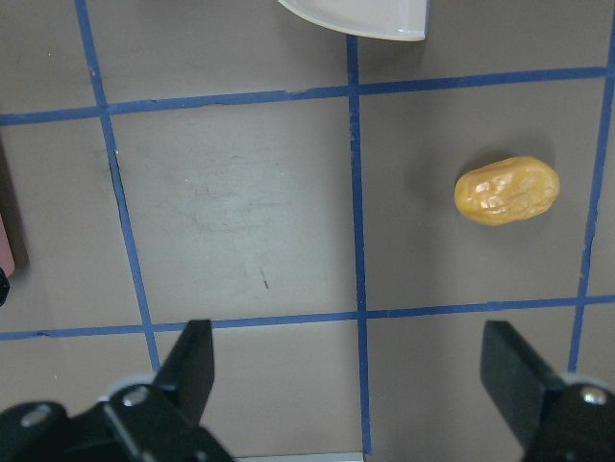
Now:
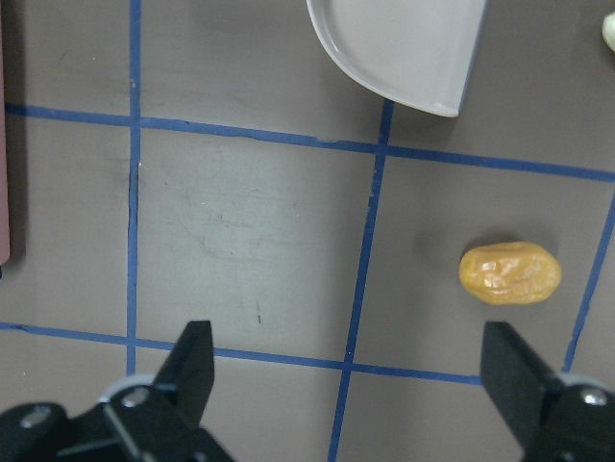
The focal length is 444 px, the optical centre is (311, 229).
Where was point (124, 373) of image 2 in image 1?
[147, 360]
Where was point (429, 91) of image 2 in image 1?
[390, 19]
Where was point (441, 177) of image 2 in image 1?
[420, 106]
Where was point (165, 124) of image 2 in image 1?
[133, 107]
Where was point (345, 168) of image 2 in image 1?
[320, 117]
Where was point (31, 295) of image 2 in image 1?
[43, 301]
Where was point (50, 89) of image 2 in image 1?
[14, 95]
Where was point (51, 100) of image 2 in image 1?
[18, 106]
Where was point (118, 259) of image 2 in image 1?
[117, 250]
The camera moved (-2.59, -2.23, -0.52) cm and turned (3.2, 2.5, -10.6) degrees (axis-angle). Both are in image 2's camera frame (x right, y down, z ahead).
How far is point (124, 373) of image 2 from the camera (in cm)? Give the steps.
In image 1: (147, 360)
Lens distortion: small
Corrected for the turn = (147, 360) rotated by (-3.2, -2.5, 10.6) degrees = (97, 354)
Parallax in x = 97 - 124 = -27 px
Pixels from centre = 97 - 311 = -214 px
Depth = (focal length · move right - pixels from centre · move ahead) / parallax = (444 · (-2.59) - (-214) · (-0.52)) / (-27) = (-1149.96 - 111.28) / (-27) = -1261.24 / (-27) = 46.7 cm
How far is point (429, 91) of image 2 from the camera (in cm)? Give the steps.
In image 1: (390, 19)
Lens distortion: small
Corrected for the turn = (390, 19) rotated by (-3.2, -2.5, 10.6) degrees = (402, 66)
Parallax in x = 402 - 429 = -27 px
Pixels from centre = 402 - 311 = 91 px
Depth = (focal length · move right - pixels from centre · move ahead) / parallax = (444 · (-2.59) - 91 · (-0.52)) / (-27) = (-1149.96 - (-47.32)) / (-27) = -1102.64 / (-27) = 40.8 cm
